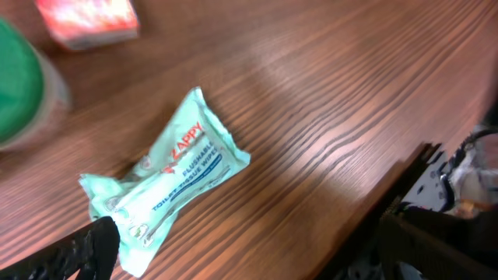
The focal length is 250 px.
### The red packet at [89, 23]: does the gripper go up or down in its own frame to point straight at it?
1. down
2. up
2

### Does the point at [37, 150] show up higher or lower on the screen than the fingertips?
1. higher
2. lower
1

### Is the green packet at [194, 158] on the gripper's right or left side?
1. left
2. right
1

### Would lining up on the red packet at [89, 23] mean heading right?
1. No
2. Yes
1

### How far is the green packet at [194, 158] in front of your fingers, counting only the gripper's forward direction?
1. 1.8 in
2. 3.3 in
2

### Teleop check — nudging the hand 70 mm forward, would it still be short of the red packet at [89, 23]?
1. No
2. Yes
2

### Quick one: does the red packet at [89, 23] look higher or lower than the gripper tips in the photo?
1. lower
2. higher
2

